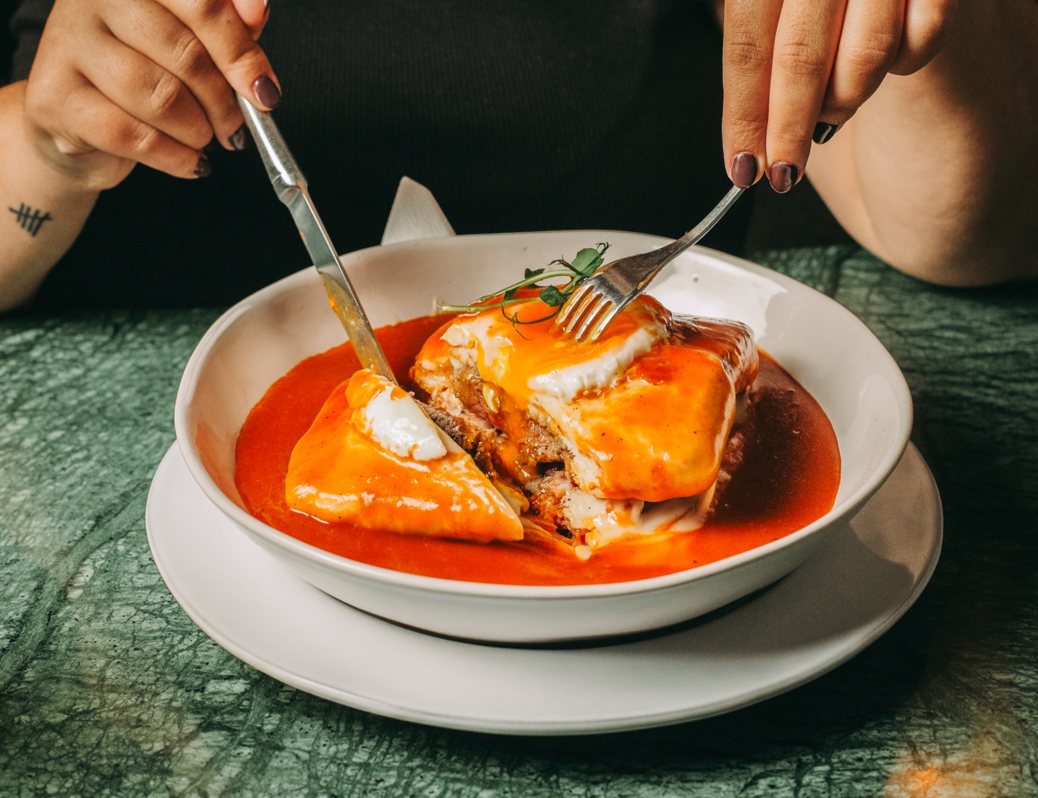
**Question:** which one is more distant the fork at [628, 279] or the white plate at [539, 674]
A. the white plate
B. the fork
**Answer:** B

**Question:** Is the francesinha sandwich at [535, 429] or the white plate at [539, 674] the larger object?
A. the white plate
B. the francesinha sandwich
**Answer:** A

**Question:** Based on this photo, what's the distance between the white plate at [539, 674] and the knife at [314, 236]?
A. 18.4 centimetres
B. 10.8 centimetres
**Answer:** A

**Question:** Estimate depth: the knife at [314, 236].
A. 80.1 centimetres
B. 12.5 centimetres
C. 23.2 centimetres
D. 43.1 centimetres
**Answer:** D

